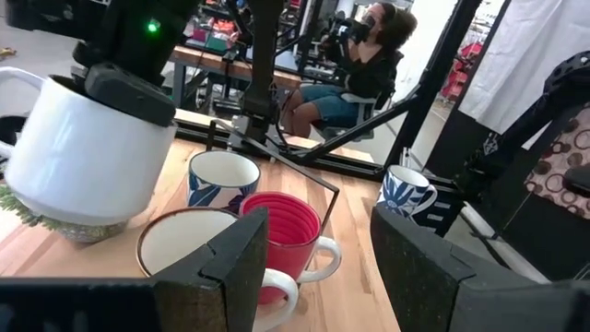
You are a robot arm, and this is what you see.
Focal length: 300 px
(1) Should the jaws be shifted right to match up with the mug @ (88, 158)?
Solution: No
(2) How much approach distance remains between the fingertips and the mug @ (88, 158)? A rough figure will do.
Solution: Looks like 4 in.
